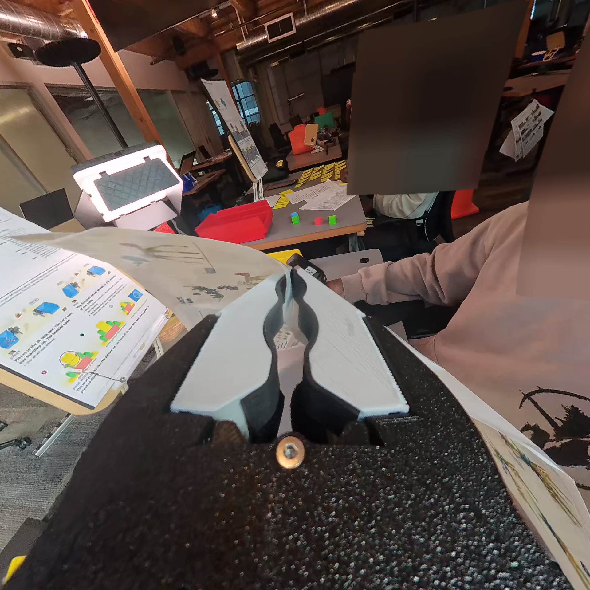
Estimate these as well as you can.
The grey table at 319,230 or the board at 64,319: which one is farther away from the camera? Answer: The grey table.
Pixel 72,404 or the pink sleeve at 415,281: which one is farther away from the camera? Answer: The pink sleeve at 415,281.
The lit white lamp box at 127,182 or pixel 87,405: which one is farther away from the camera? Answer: The lit white lamp box at 127,182.
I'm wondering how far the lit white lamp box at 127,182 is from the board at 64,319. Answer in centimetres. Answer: My estimate is 33.1 centimetres.
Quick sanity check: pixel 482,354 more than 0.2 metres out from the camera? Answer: yes
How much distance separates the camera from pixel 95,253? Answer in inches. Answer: It's about 5.8 inches away.
